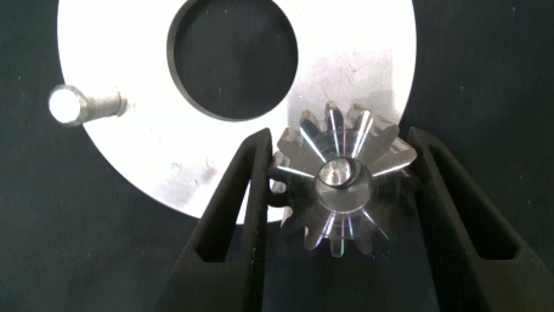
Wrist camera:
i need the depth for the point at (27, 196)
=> 184 millimetres.
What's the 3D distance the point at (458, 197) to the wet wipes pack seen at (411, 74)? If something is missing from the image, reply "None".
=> None
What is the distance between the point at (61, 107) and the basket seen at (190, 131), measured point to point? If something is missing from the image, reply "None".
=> None
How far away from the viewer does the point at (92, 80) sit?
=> 158 millimetres.
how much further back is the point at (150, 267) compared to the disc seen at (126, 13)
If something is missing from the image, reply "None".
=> 34 millimetres.
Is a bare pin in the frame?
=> Yes.
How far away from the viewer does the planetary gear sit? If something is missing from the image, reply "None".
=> 101 millimetres.
